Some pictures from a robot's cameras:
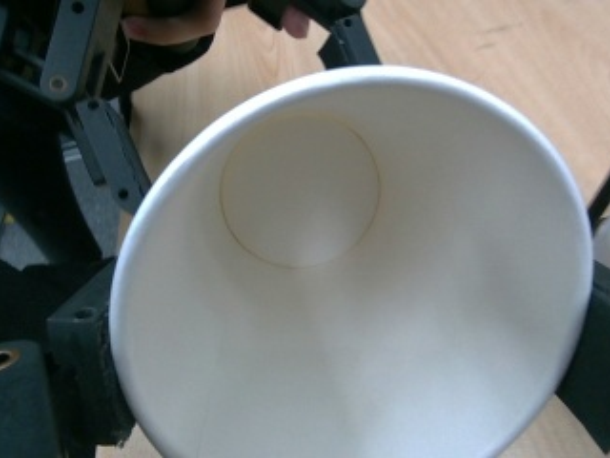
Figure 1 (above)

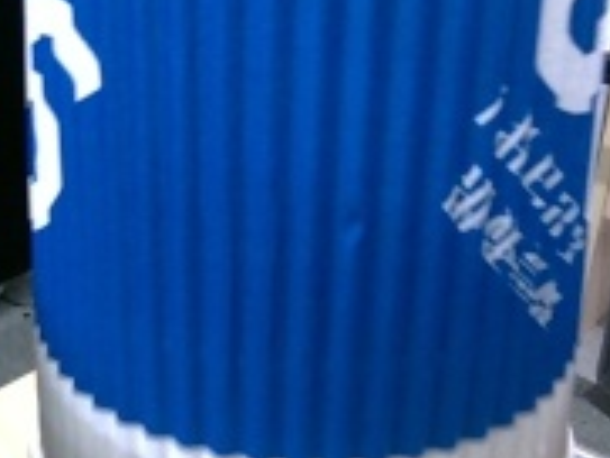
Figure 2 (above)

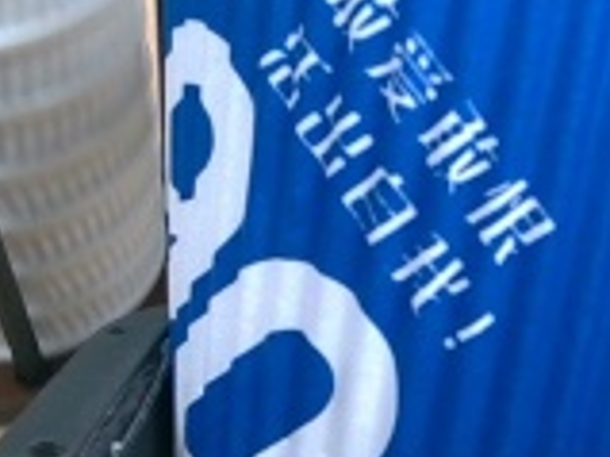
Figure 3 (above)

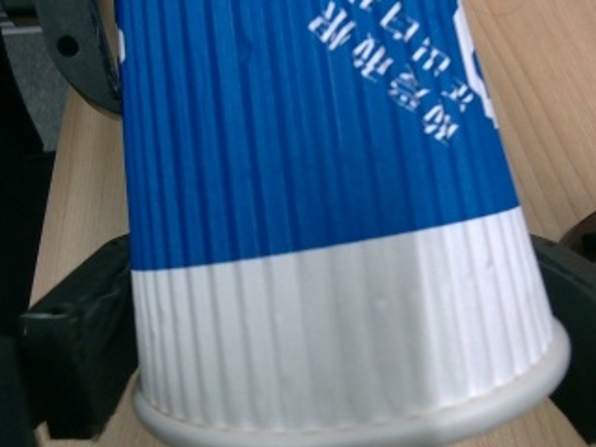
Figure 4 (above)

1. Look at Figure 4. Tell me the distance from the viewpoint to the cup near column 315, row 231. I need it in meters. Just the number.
0.050
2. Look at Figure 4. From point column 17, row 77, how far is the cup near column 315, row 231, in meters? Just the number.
1.325
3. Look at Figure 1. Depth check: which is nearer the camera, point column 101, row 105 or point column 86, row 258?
point column 101, row 105
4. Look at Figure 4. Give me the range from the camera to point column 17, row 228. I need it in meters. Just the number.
0.223
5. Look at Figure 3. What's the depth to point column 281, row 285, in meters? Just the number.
0.062
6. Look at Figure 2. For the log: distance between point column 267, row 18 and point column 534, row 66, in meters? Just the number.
0.025
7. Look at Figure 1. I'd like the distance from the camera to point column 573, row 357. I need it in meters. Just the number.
0.076
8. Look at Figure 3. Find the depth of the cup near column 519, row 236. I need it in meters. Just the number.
0.055
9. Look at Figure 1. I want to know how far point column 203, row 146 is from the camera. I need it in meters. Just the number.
0.055
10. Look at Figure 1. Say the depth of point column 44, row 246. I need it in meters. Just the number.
0.471
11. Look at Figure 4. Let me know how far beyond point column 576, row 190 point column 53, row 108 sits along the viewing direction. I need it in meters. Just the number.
0.825
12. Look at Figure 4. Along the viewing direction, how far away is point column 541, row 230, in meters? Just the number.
0.188
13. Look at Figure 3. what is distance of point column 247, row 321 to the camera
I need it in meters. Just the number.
0.065
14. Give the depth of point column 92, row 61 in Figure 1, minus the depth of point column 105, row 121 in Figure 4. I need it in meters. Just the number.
-0.081
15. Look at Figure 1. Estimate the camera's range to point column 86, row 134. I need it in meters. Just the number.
0.122
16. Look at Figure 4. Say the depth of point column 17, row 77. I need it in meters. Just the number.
1.064
